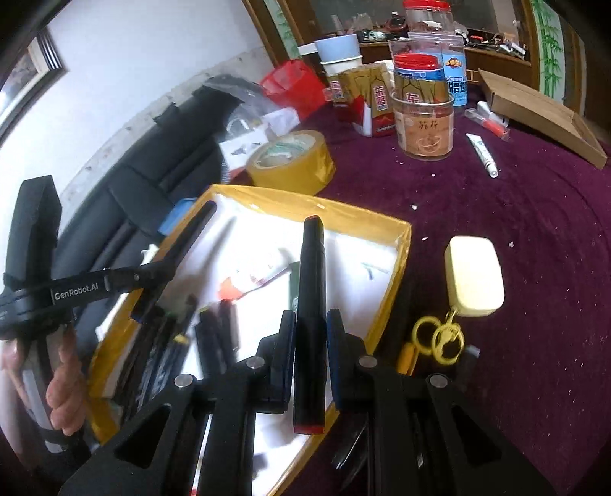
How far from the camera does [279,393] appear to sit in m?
0.067

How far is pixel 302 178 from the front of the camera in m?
0.258

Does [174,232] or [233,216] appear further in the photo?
[233,216]

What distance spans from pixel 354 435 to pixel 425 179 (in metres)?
0.263

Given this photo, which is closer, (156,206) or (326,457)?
(326,457)

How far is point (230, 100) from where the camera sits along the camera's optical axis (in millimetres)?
996

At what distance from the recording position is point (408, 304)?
0.160 m

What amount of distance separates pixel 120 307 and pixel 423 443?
279 mm

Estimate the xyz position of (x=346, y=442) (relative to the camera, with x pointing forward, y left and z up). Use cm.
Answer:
(11.7, -2.6, -12.1)

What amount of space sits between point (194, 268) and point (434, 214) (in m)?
0.262

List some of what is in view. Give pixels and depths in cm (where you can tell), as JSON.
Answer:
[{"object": "purple cloth-covered table", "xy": [516, 229]}, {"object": "box", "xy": [386, 301], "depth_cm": 13.9}, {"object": "cream case", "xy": [474, 277], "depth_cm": 14.0}]

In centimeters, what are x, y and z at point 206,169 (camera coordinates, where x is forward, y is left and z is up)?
(99.6, 48.4, 42.3)

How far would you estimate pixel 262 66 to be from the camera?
4.112ft

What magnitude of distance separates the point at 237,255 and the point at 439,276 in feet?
0.633

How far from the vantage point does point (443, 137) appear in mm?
225

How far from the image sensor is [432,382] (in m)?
0.067

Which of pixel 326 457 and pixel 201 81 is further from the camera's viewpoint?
pixel 201 81

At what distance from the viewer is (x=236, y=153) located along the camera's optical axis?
74.7cm
